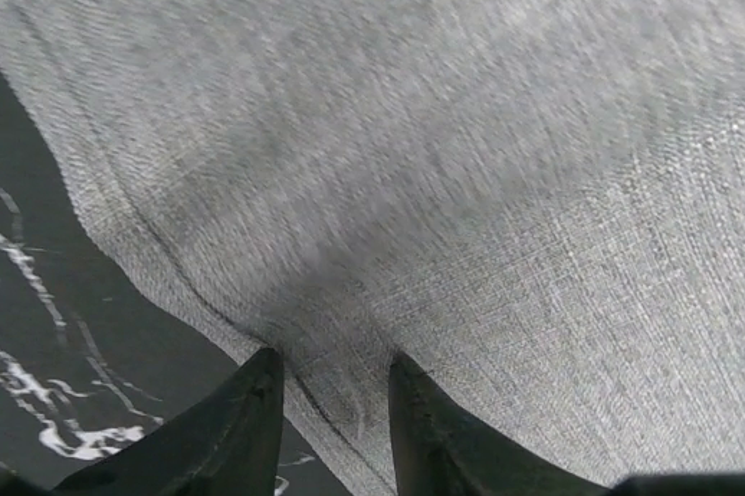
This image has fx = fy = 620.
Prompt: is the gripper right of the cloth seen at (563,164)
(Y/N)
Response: N

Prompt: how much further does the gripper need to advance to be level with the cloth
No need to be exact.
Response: approx. 13 millimetres

